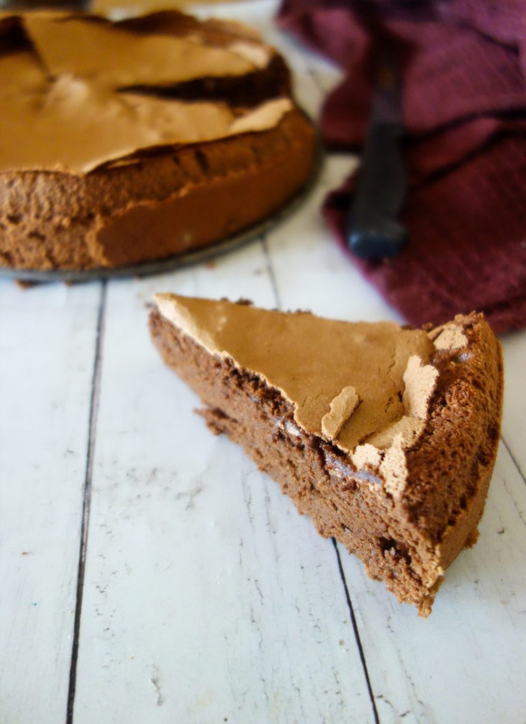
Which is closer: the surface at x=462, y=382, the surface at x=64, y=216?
The surface at x=462, y=382

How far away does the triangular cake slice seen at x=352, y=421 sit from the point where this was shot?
Roughly 257 mm

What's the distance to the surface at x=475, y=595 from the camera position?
Roughly 254 mm

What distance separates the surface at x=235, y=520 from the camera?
Roughly 271 mm

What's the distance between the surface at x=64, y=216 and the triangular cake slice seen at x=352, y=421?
Roughly 134 mm

